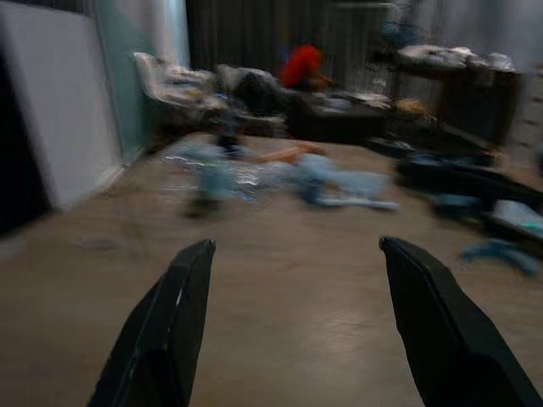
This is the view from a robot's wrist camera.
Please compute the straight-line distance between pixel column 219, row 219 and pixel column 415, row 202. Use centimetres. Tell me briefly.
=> About 27.6 centimeters apart.
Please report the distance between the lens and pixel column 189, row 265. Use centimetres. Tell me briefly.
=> Around 8.9 centimeters.
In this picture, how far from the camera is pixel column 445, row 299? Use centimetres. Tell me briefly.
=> Somewhere near 7.6 centimeters.
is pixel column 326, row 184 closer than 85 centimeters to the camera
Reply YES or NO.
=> YES.
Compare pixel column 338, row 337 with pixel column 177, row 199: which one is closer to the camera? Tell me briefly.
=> pixel column 338, row 337
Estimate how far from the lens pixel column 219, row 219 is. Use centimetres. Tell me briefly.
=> Looks like 43.7 centimeters.
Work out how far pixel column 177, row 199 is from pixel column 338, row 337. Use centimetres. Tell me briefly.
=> My estimate is 31.2 centimeters.
